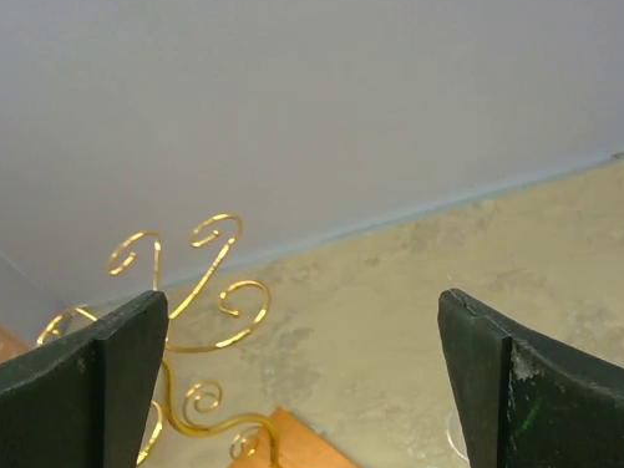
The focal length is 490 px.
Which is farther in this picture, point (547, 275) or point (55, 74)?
point (55, 74)

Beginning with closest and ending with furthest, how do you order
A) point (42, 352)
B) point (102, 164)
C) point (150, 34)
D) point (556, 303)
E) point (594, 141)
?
1. point (42, 352)
2. point (556, 303)
3. point (150, 34)
4. point (594, 141)
5. point (102, 164)

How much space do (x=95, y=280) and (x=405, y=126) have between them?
2.396 ft

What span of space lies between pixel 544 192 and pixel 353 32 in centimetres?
37.2

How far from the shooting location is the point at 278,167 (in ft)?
2.692

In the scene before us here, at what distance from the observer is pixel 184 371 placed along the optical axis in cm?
79.9

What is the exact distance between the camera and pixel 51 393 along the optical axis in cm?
8.2

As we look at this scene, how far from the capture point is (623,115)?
28.23 inches

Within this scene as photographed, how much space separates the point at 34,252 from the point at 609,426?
1.117 m

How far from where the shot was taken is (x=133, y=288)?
1.058 m

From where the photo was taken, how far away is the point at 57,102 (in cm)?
76.1

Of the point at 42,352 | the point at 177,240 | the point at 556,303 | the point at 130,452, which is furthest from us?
the point at 177,240

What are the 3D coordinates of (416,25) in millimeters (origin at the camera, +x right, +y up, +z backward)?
(138, 276, -653)

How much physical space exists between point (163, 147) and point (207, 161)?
0.242 ft

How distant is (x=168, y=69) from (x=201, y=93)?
57 millimetres

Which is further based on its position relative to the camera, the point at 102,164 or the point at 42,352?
the point at 102,164

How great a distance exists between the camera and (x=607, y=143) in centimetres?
75.0

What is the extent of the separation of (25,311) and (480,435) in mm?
1124

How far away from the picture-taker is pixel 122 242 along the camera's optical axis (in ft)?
3.148

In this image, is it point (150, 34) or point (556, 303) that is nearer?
point (556, 303)

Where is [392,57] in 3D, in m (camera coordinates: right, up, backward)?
(0.112, 0.244, -0.683)

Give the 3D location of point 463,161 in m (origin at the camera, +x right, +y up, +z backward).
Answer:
(0.243, 0.116, -0.788)

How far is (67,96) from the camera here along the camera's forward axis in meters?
0.752
